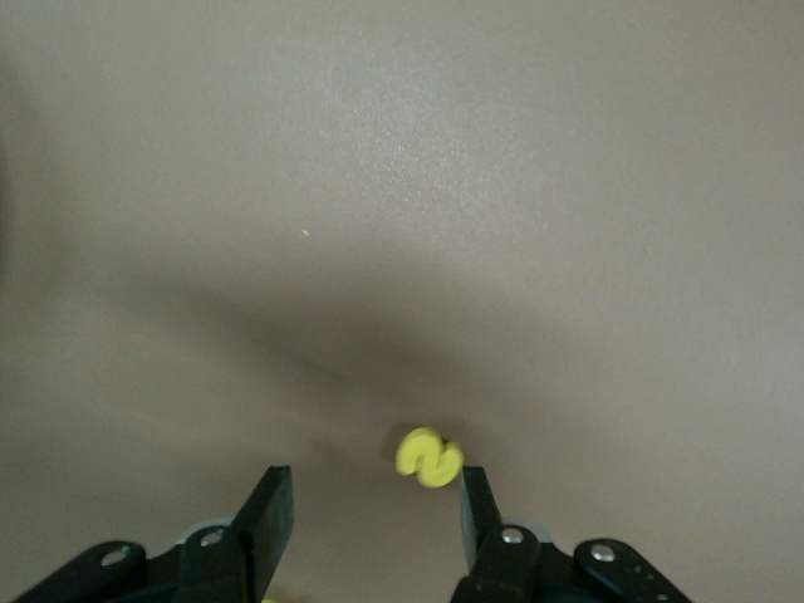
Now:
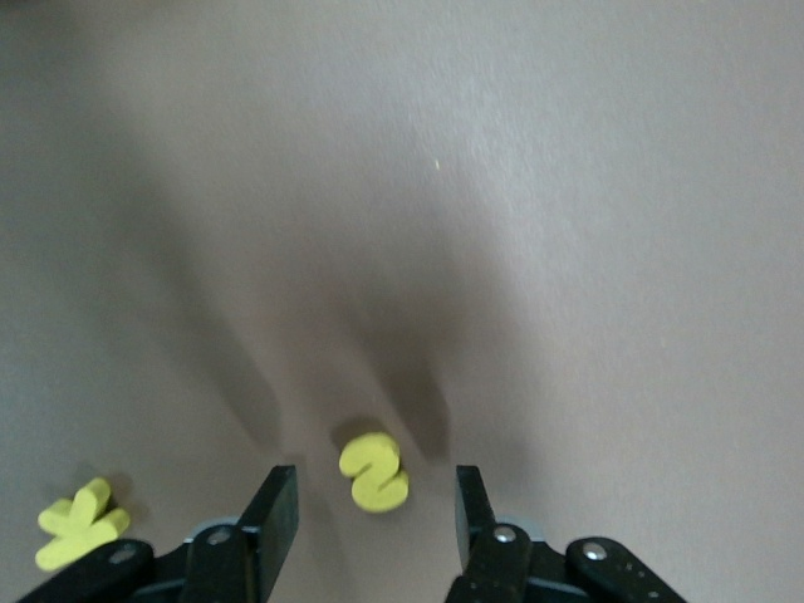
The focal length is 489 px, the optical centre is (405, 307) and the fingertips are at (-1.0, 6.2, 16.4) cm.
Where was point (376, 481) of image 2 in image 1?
[432, 468]
